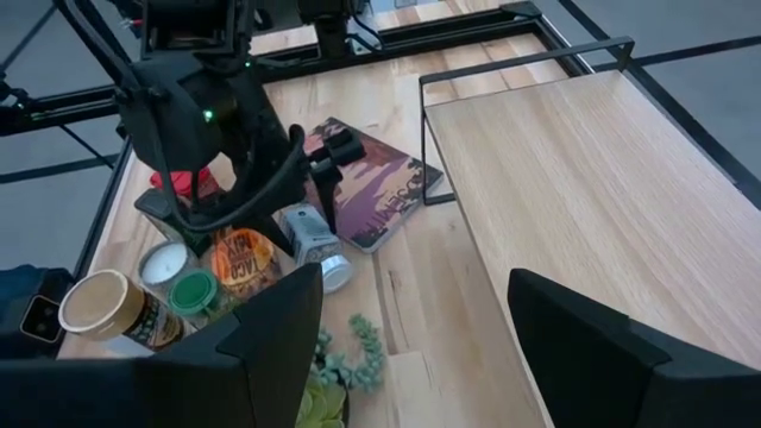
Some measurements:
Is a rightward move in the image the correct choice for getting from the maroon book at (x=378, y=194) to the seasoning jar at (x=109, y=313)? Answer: no
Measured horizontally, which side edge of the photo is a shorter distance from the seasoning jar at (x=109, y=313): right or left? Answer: left
